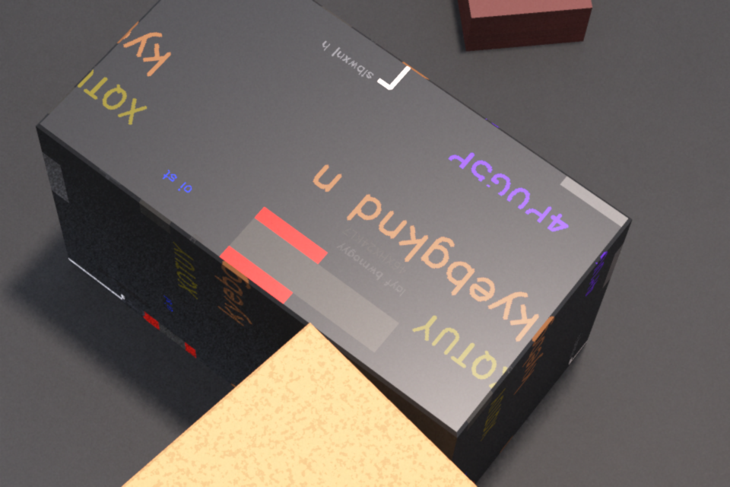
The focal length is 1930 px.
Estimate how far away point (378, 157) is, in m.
0.462
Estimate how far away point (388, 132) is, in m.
0.465
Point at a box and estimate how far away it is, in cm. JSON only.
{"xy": [328, 214], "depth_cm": 45.5}
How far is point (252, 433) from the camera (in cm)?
41.2
